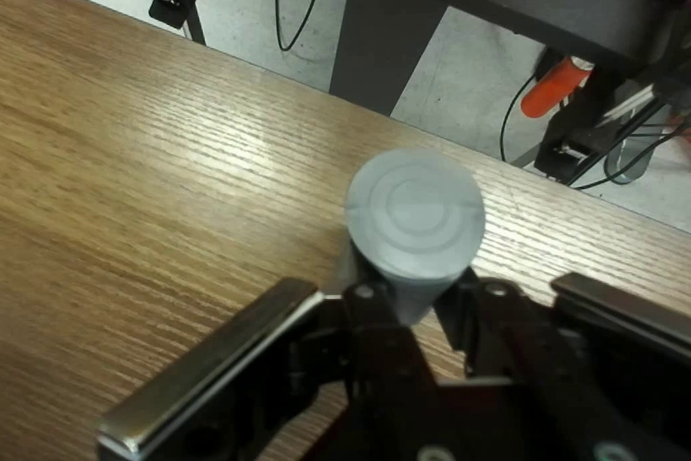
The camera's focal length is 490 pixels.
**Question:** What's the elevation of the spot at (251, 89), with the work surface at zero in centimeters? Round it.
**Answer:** 0

